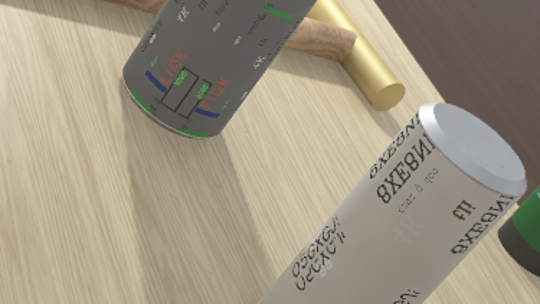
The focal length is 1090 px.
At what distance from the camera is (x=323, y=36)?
76.7cm

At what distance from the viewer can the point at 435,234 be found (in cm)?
43.9

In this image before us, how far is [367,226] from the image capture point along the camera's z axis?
1.473ft

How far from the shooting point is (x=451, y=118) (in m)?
0.45

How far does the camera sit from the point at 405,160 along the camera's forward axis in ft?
1.44

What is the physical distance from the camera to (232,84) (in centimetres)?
57.4

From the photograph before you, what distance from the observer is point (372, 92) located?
76.6 cm

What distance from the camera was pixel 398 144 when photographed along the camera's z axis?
0.45 m
